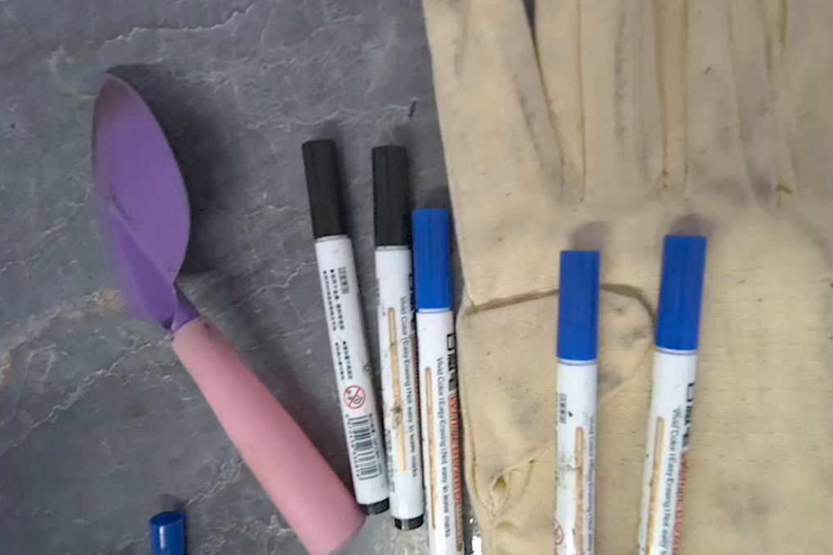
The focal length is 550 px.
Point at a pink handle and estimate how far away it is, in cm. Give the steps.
Location: (310, 495)
Endpoints: (187, 324), (346, 546)
Size in the image = √((346 - 187)² + (546 - 324)²) = 273 px
Real size ≈ 10.0 cm
Depth = focal length × real size / size in the image = 550 × 10.0 / 273 = 20.1 cm
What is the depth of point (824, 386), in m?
0.176
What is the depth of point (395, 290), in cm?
20.4
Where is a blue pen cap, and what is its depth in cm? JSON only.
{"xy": [430, 220], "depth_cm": 19.8}
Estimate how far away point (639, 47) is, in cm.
17.0
